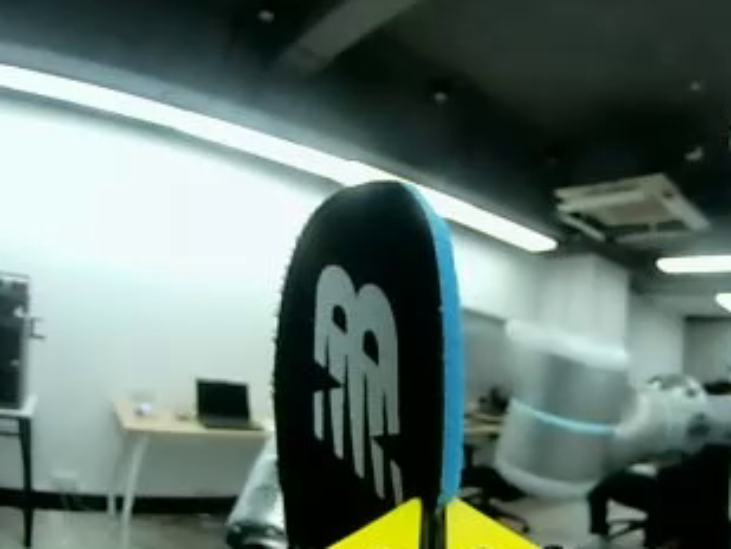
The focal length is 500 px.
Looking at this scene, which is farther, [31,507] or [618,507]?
[618,507]

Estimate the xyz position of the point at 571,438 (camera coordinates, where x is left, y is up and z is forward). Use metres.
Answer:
(-0.207, -0.167, 0.459)

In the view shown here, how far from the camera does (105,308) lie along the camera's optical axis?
2.797 m

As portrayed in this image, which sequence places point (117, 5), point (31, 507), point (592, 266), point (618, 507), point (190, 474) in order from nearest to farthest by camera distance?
point (31, 507)
point (117, 5)
point (190, 474)
point (618, 507)
point (592, 266)

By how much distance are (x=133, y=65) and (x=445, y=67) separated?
2.123m

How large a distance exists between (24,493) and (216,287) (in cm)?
185.0

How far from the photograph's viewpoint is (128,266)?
290.8 centimetres

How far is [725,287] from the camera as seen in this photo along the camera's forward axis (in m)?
4.860

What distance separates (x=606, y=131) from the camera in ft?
12.154

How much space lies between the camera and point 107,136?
113.88 inches

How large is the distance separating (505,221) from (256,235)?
6.811ft

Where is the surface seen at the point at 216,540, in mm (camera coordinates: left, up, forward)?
(957, -1575, 2637)

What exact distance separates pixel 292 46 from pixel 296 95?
439 millimetres

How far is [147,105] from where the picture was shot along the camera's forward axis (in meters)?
2.549

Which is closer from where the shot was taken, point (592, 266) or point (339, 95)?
point (339, 95)

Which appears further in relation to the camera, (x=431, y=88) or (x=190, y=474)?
(x=431, y=88)

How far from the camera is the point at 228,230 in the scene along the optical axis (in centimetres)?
331.2

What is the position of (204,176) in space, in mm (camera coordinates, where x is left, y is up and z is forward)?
(1108, 673, 3258)

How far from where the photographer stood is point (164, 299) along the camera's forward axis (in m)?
3.017

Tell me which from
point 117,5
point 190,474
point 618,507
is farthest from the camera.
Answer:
point 618,507

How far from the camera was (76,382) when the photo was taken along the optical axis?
2.646 meters

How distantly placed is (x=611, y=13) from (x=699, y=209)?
1918mm

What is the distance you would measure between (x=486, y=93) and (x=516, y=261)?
6.132 feet
